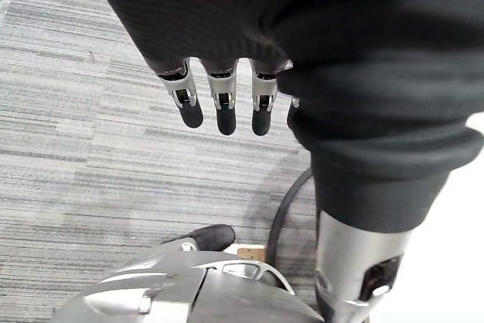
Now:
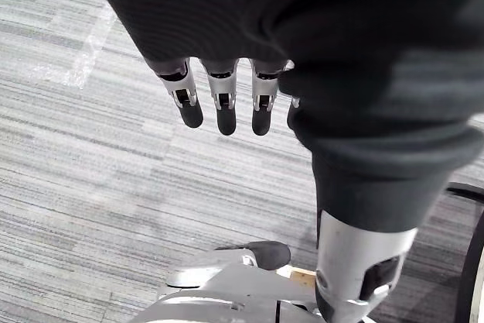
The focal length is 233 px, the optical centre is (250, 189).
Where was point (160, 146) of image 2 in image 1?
[81, 147]
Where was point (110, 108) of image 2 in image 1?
[14, 112]
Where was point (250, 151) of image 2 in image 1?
[183, 140]
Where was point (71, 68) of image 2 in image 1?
out of view
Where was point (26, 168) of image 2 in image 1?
out of view
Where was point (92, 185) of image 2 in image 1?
[8, 200]
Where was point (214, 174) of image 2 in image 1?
[147, 168]
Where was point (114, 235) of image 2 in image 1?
[44, 250]
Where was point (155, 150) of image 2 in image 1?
[76, 152]
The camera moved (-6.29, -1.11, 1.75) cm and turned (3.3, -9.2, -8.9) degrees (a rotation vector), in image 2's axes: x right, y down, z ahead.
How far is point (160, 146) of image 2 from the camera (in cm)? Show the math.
Same point in image 1: (81, 147)
Lens distortion: small
Without the rotation = (81, 147) rotated by (-3.3, 9.2, 8.9) degrees = (140, 144)
Disparity in x = 140 - 160 = -20 px
Pixels from centre = 140 - 250 = -110 px
Depth = (focal length * move right - pixels from centre * move ahead) / disparity = (233 * (-6.29) - (-110) * 1.75) / (-20) = (-1465.57 - (-192.5)) / (-20) = -1273.07 / (-20) = 63.7 cm
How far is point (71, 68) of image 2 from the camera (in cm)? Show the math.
Same point in image 1: out of view, so can't triangulate
Depth ≈ 69.5 cm
